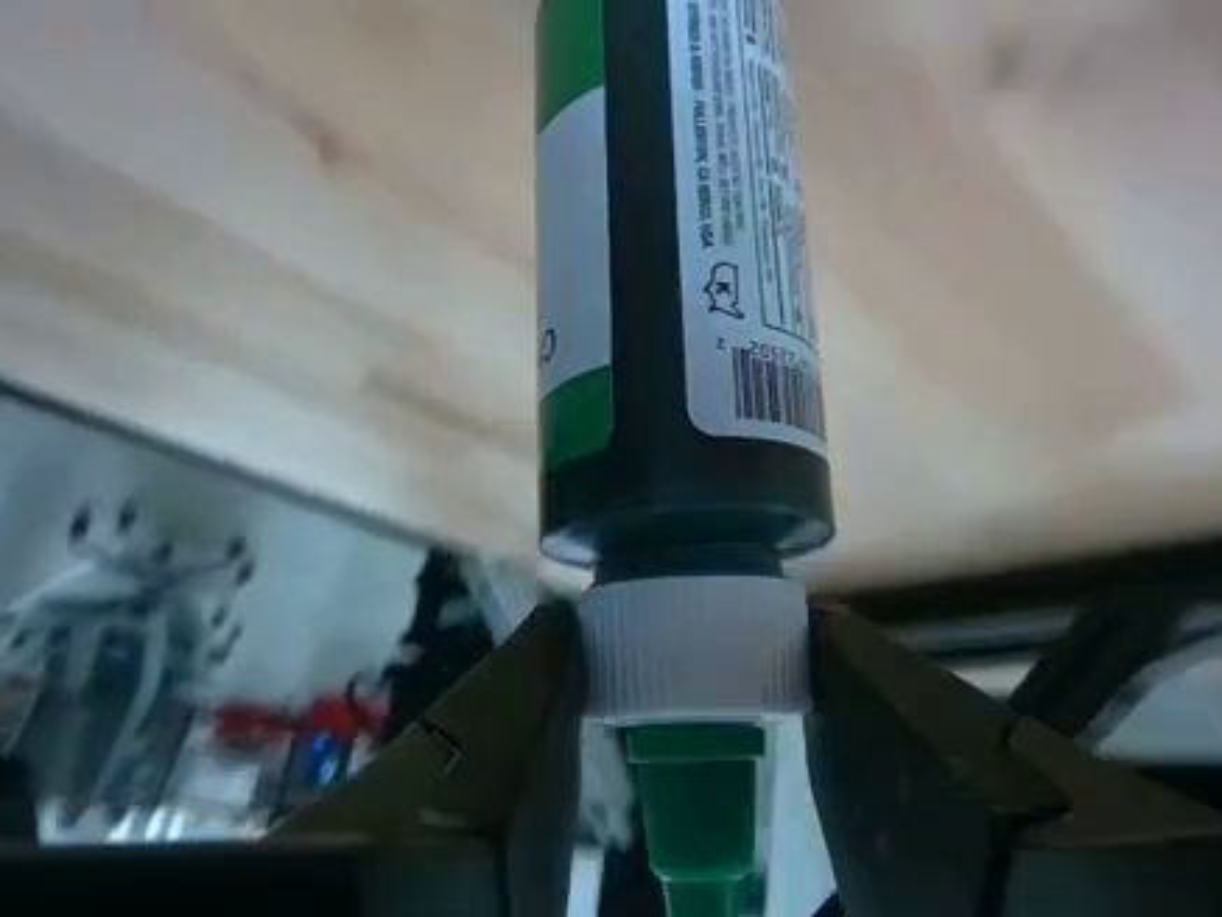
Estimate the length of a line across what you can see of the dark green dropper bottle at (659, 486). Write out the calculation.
Real size ≈ 3.2 cm
Edge pixels: (539, 489), (830, 483)
Size in pixels = sqrt((830 - 539)^2 + (489 - 483)^2) = 291 px
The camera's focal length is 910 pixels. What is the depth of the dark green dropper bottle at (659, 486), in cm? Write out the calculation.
Depth = focal length * real size / size in pixels = 910 * 3.2 / 291 = 10.0 cm
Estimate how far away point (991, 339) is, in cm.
20.2
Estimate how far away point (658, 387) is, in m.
0.094
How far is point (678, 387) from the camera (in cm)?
9.4
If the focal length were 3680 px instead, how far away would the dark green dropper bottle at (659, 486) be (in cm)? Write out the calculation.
Depth = focal length * real size / size in pixels = 3680 * 3.2 / 291 = 40.5 cm
